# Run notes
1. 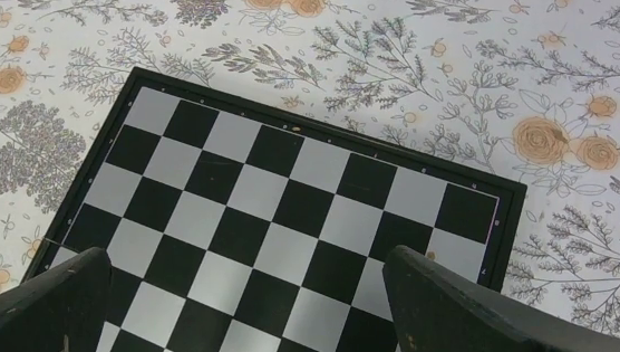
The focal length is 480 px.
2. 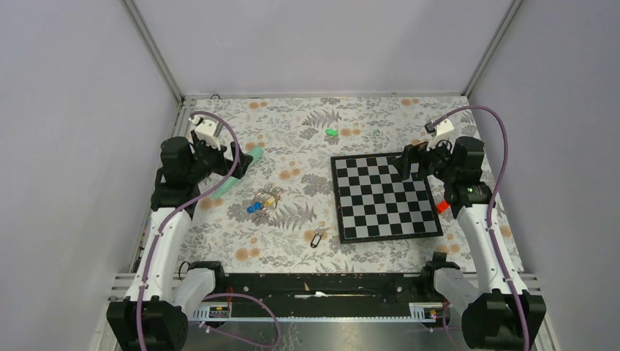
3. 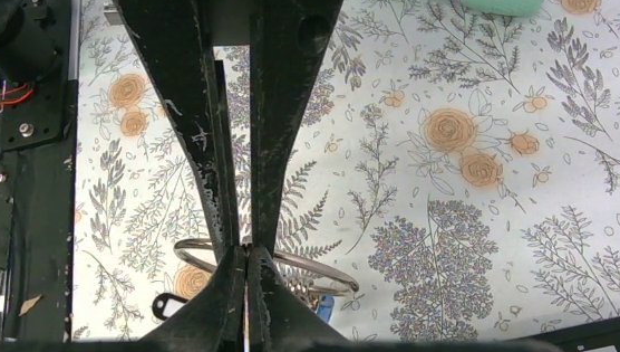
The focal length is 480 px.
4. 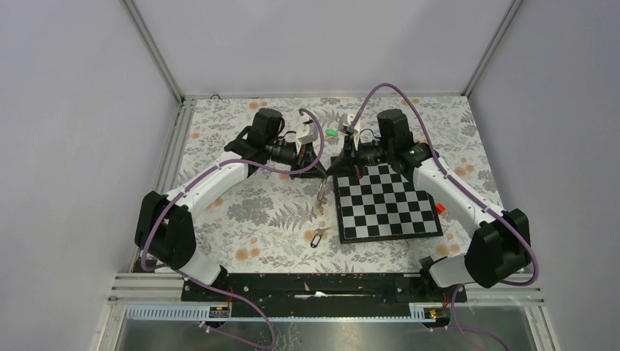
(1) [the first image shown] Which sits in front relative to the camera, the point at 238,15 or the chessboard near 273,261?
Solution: chessboard near 273,261
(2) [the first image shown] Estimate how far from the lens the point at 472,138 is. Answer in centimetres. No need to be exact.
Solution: 39
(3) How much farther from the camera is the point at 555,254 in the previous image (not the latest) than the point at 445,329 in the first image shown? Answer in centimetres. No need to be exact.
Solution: 25
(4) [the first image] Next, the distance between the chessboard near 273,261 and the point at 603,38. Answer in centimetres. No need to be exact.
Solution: 32
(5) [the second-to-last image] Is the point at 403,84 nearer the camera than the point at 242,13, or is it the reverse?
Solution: point at 242,13
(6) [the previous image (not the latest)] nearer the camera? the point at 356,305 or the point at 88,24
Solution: point at 356,305
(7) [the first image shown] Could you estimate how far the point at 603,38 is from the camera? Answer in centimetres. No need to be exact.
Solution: 42
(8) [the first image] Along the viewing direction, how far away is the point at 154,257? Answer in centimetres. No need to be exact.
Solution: 34
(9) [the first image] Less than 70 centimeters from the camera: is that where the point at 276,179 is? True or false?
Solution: true
